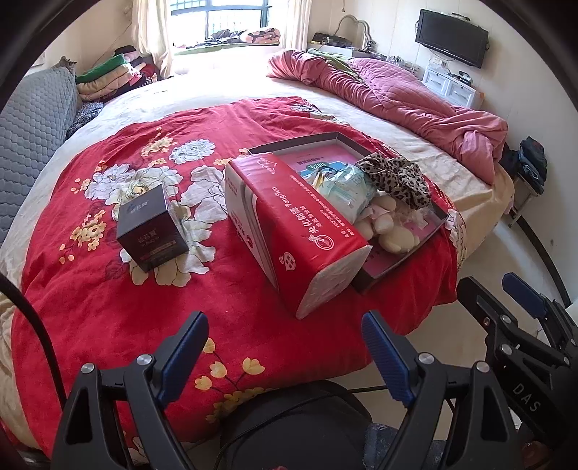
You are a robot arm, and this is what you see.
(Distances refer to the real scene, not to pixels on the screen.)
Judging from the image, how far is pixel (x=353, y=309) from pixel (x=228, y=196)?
approx 202 mm

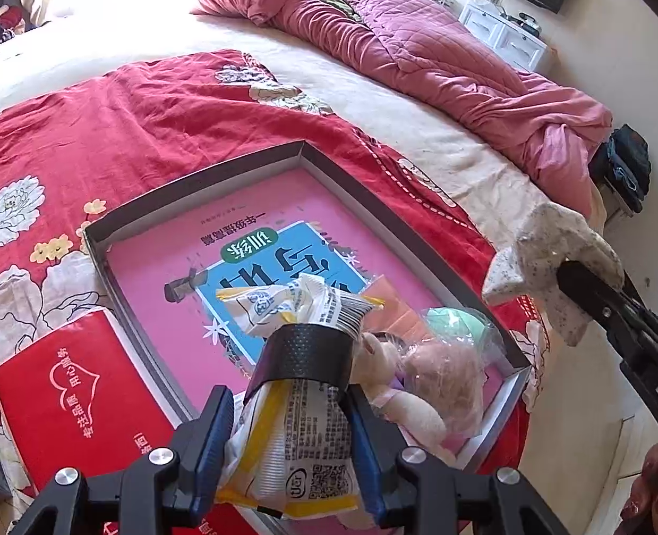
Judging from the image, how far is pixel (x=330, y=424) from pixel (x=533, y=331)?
approx 291 mm

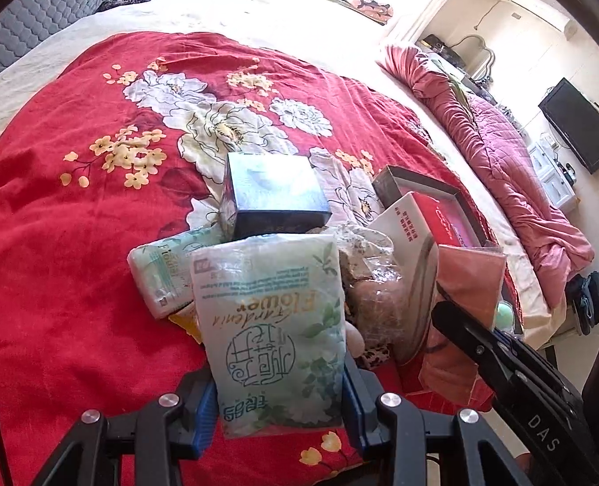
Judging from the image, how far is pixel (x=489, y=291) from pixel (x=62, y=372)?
approx 274 mm

